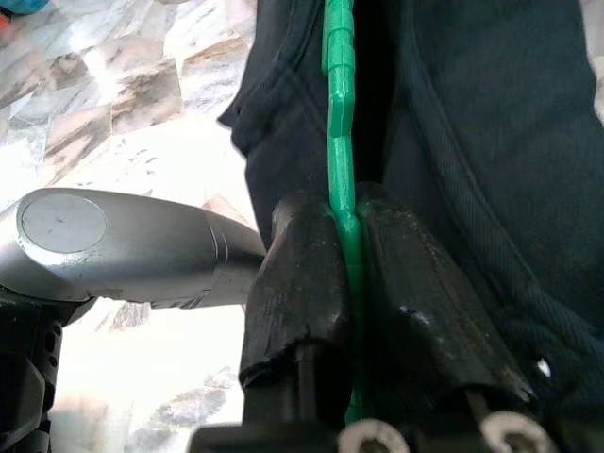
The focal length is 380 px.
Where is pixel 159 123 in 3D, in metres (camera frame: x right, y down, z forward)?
(-0.442, -0.304, 1.148)

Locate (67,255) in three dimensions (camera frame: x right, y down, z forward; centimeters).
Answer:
(-15.2, 2.1, 24.2)

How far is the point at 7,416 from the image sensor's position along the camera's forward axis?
191mm

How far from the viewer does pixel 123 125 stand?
1187 millimetres

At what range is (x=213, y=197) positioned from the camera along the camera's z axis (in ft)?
3.203

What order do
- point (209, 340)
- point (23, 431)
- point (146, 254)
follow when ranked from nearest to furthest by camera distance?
1. point (23, 431)
2. point (146, 254)
3. point (209, 340)

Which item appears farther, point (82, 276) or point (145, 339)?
point (145, 339)

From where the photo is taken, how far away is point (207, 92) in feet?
3.769

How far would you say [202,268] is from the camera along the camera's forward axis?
31.1cm

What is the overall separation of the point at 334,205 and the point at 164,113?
3.971 ft

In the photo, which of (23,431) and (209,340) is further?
(209,340)

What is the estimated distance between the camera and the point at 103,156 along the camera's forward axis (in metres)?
1.151

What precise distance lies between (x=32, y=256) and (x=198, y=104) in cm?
99.1

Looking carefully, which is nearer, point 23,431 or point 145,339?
point 23,431

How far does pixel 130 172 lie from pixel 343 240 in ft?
3.763

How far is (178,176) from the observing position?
1.037 metres

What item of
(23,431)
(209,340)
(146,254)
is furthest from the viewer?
(209,340)

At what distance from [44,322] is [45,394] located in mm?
43

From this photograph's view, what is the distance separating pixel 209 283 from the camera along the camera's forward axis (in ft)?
1.068

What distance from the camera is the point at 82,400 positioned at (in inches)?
34.32

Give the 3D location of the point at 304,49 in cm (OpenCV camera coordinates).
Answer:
(0.0, -5.5, 12.0)

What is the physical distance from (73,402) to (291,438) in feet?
3.441

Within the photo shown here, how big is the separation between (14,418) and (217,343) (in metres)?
0.677
